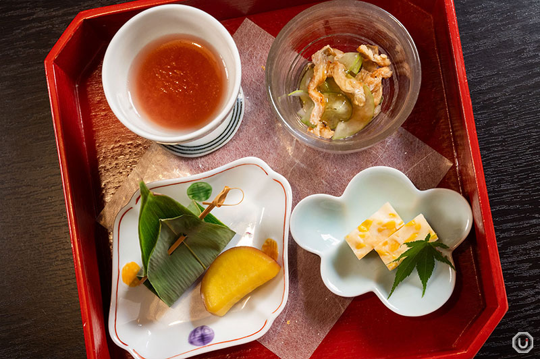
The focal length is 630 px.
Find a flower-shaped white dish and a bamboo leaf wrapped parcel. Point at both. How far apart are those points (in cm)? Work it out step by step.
Flower-shaped white dish: pixel (370, 270), depth: about 37.7 cm
Bamboo leaf wrapped parcel: pixel (167, 233), depth: about 34.6 cm
Difference in the image plane: about 11.9 cm
Depth difference = 37.7 - 34.6 = 3.1 cm
Total distance = sqrt(difference in the image plane^2 + depth difference^2) = sqrt(11.9^2 + 3.1^2) = 12.3 cm
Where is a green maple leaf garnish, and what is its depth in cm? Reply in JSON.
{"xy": [420, 261], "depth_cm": 36.1}
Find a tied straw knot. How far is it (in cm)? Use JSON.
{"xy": [202, 215], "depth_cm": 35.6}
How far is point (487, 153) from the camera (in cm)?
40.1
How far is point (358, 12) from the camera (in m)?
0.365
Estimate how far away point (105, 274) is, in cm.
38.6
